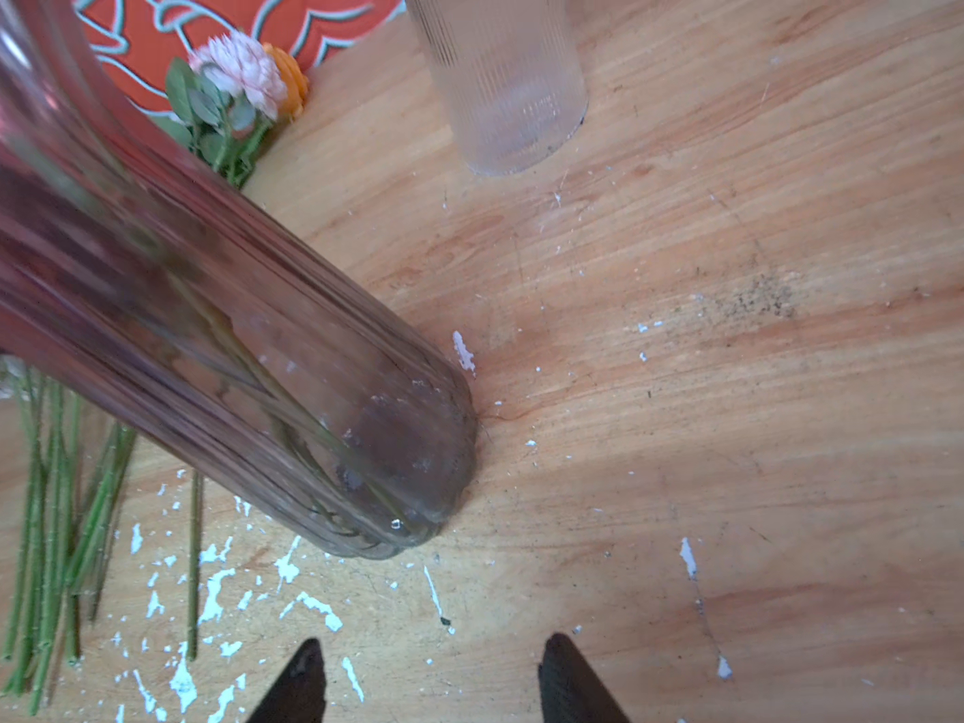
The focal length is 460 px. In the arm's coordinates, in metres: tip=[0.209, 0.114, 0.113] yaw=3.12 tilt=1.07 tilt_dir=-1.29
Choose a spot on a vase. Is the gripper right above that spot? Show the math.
Vase: pixel (3, 206)
Going straight down, the gripper lands at: (559, 667)
Gap right in the picture: about -0.041 m
Gap up in the picture: about 0.065 m
Picture right, in the arm's axes = (cos(yaw), sin(yaw)) = (cos(3.12), sin(3.12)) = (-1.000, 0.022)
Picture up, in the arm's axes = (-sin(yaw), cos(yaw)) = (-0.022, -1.000)
Move = gap right * picture right + gap up * picture up = -0.041 * (-1.000, 0.022) + 0.065 * (-0.022, -1.000) = (0.040, -0.066) m
Target = tip + move = (0.209, 0.114) + (0.040, -0.066) = (0.249, 0.048) m
Distance to move = sqrt(0.040^2 + (-0.066)^2) = 0.077 m
Lined up (within 0.02 m)? 0.077 >= 0.02, so no
